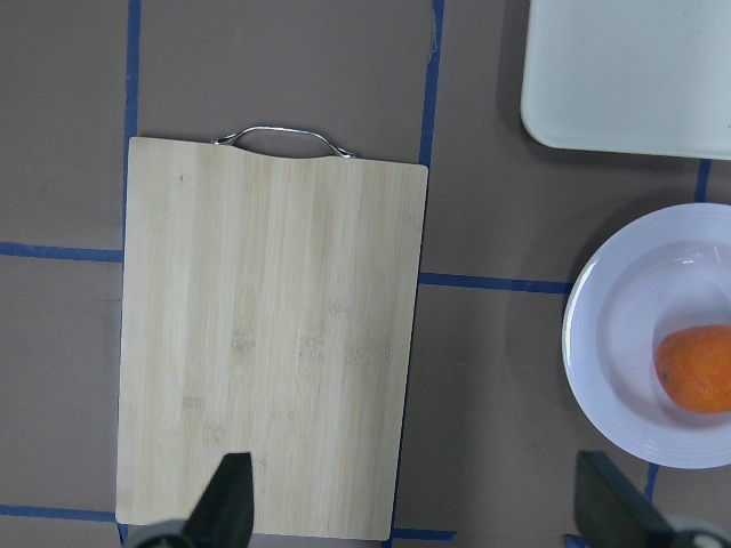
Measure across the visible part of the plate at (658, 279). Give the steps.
Real size ≈ 21.1 cm
Edge pixels: (646, 215), (646, 460)
Apparent size = 460 − 215 = 245 px
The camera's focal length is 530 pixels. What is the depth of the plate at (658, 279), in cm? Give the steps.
Distance = focal length × real size / apparent size = 530 × 21.1 / 245 = 45.6 cm
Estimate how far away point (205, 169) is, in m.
0.43
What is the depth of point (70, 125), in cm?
42.8
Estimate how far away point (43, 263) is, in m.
0.44
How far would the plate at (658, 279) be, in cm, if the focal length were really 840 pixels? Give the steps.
Distance = focal length × real size / apparent size = 840 × 21.1 / 245 = 72.3 cm
